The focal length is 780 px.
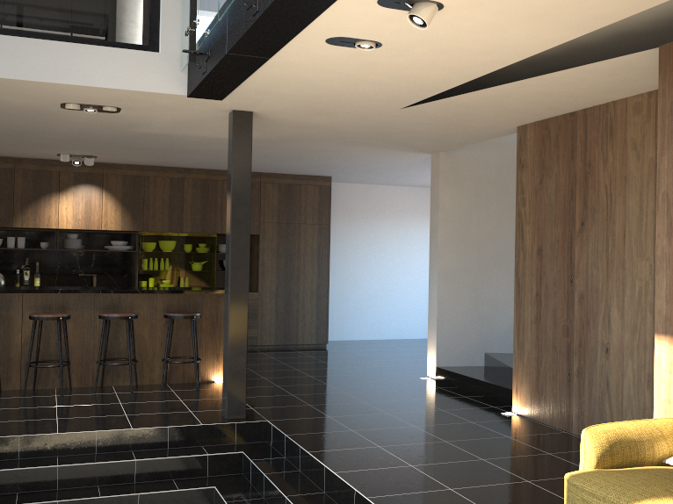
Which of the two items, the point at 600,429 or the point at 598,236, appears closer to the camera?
the point at 600,429

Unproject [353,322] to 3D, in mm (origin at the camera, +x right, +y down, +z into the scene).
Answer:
(296, 1214, 13380)

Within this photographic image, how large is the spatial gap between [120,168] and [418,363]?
5.04m

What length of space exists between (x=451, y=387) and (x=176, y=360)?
305cm

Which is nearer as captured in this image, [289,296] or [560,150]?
[560,150]

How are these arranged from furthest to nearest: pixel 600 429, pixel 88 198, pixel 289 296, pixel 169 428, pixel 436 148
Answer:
pixel 289 296 → pixel 88 198 → pixel 436 148 → pixel 169 428 → pixel 600 429

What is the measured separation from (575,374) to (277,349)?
626 cm

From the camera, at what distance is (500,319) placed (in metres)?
9.30

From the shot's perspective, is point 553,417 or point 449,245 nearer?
point 553,417

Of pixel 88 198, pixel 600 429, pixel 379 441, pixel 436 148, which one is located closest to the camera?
pixel 600 429

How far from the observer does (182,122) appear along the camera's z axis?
297 inches

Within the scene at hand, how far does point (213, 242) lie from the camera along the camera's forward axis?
39.6ft

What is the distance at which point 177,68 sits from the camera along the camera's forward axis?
20.4 feet

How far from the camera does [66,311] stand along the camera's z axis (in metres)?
8.23

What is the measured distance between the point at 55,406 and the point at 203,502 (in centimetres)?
207

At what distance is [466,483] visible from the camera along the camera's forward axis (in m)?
4.97

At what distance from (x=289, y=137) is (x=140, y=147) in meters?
2.19

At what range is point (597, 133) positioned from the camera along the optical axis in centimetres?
620

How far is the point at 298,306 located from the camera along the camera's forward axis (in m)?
12.1

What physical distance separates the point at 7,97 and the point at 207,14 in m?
2.32

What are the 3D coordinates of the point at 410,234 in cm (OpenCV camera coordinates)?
(131, -32, 1375)

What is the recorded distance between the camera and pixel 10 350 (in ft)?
26.4

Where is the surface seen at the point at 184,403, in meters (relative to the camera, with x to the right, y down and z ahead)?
(-1.44, 1.45, 7.49)
